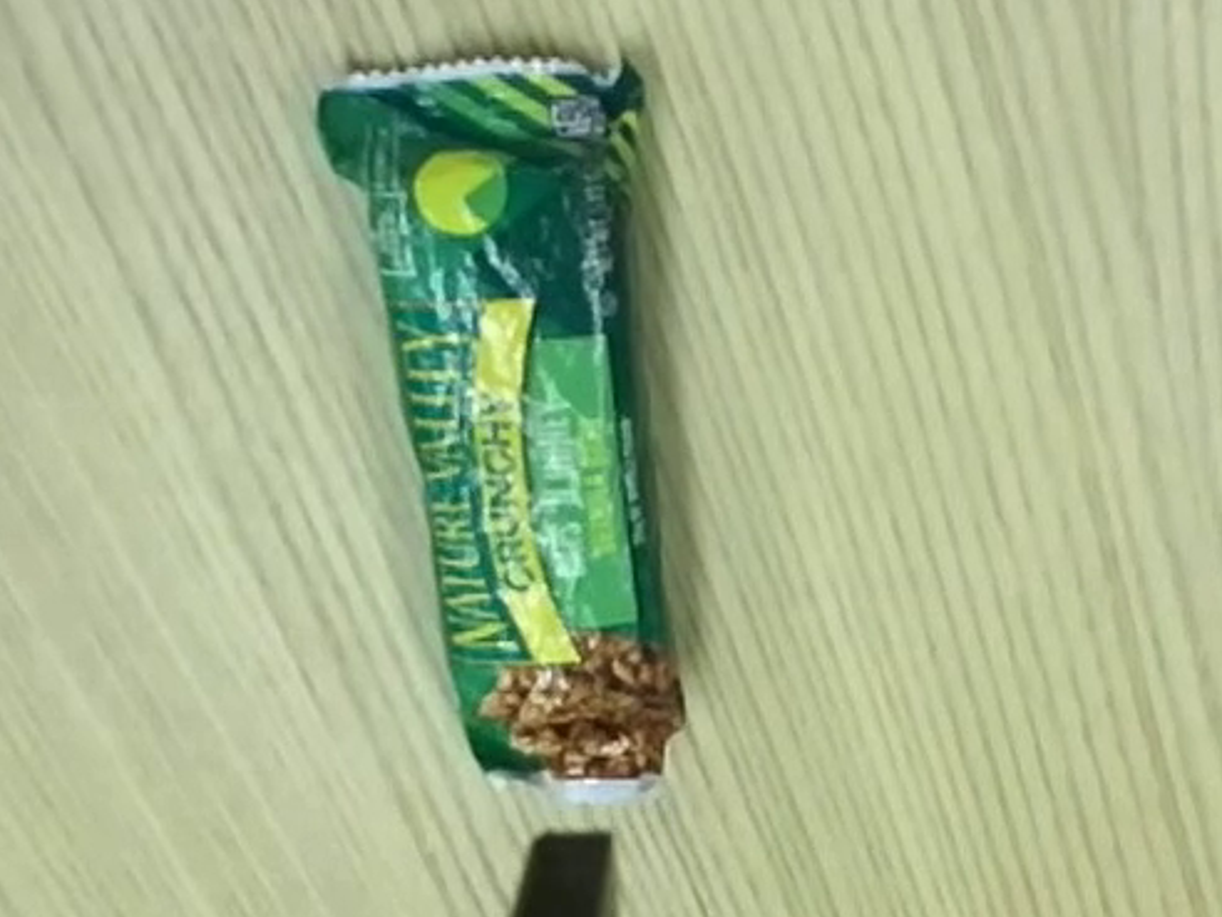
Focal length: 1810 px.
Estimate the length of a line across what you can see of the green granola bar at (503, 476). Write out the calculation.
True span ≈ 12.7 cm
Edge pixels: (478, 64), (523, 778)
Apparent span = √((523 − 478)² + (778 − 64)²) = 715 px
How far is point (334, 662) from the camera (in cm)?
34.8
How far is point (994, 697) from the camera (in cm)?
36.1
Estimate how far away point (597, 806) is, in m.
0.369
